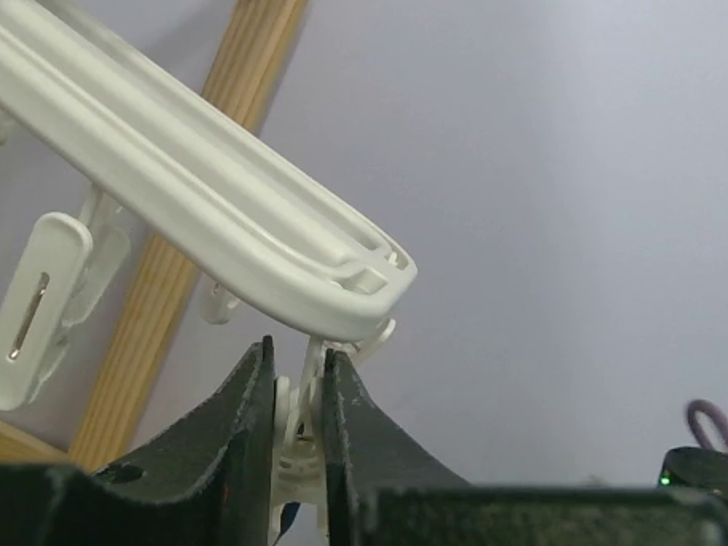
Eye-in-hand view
Which object has the greater depth, the white clip @ <297, 440> or pixel <450, 218>?
Options: the white clip @ <297, 440> | pixel <450, 218>
-> pixel <450, 218>
Tell me if pixel <665, 293> is nearer to the camera than 23 cm.
Options: Yes | No
-> No
From where this photo was taken, how far away is pixel <674, 155>?
Options: 111.4 cm | 76.9 cm | 161.5 cm | 53.0 cm
-> 53.0 cm
Can you tell if pixel <171, 464> is more than 20 cm away from the camera?
Options: No | Yes
-> No
Checking: how far is pixel <467, 207> from my camera right now?
Options: 16.7 cm | 54.9 cm | 30.3 cm
-> 54.9 cm
What's the distance from my viewpoint to pixel <692, 191>?
Options: 79.4 cm | 173.4 cm | 53.7 cm | 117.3 cm
-> 53.7 cm
